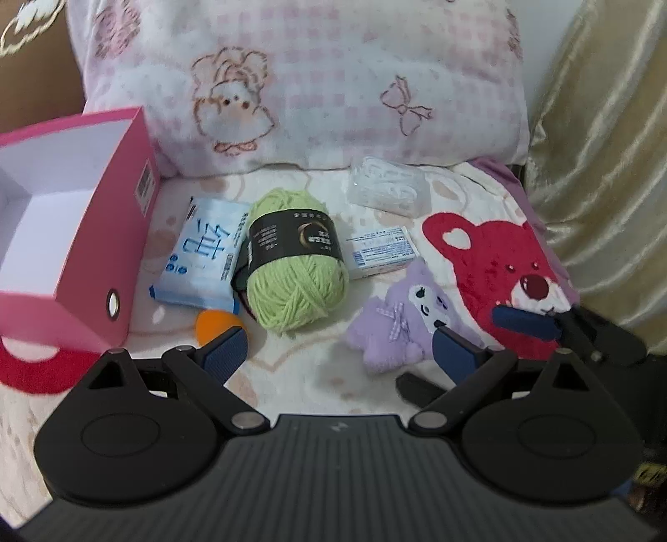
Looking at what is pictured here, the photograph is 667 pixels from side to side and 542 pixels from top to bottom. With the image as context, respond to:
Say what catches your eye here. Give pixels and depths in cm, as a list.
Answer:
- pillow (309, 88): 31.9 cm
- tissue pack (204, 254): 26.0 cm
- bed (309, 375): 23.7 cm
- pink box (96, 267): 17.0 cm

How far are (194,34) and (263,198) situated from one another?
0.711ft

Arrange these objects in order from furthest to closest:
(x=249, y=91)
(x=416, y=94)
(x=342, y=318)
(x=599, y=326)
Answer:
(x=416, y=94) → (x=249, y=91) → (x=342, y=318) → (x=599, y=326)

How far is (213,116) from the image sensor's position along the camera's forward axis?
29.7 centimetres

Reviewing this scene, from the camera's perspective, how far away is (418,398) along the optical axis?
0.148 m

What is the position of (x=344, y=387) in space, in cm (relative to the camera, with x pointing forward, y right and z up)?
(23.5, 0.5, -10.4)

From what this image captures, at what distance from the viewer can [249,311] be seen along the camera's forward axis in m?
0.261

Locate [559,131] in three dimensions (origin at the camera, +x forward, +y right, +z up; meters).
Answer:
(0.592, 0.563, 0.317)

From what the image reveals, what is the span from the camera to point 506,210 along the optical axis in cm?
39.7

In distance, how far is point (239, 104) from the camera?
296mm

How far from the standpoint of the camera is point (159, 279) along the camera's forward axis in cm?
23.8

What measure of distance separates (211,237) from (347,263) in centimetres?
12.9

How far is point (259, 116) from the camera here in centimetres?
30.6

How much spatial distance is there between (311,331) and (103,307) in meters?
0.173

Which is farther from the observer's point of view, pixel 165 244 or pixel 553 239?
pixel 553 239

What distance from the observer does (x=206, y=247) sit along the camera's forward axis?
0.267 m

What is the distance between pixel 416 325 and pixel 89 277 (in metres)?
0.250

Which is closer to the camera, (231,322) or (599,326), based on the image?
(599,326)
